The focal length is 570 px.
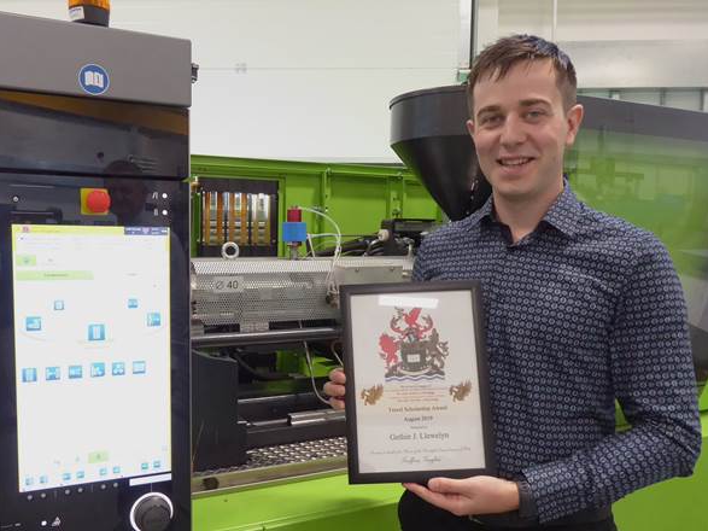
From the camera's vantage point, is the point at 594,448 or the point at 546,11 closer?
the point at 594,448

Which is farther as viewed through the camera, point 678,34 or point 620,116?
point 678,34

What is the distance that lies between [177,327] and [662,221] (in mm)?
1478

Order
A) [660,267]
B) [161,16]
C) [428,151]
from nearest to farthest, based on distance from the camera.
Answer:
[660,267], [428,151], [161,16]

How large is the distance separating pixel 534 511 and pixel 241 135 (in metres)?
3.92

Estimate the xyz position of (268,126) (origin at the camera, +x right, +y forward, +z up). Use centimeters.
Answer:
(-67, 442, 109)

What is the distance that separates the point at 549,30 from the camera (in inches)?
175

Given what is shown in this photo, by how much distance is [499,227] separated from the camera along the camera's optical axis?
107 cm

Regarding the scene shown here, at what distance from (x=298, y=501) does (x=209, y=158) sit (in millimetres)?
1812

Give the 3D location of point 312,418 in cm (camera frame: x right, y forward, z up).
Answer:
(-11, 156, -42)

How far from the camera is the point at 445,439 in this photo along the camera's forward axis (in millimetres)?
961

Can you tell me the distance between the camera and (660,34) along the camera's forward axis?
4.57m

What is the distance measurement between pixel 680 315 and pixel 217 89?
400 centimetres

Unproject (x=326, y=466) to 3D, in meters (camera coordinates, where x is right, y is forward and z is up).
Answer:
(-0.07, 1.37, -0.48)

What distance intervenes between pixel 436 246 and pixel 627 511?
3.31ft

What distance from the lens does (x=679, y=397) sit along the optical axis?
90 cm

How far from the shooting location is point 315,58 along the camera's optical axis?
4393 mm

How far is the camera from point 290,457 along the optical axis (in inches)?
55.2

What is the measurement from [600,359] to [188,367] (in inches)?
27.2

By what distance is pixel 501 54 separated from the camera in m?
0.98

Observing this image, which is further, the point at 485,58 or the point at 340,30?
the point at 340,30

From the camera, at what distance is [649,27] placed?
15.0ft

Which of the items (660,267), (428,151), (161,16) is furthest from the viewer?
(161,16)
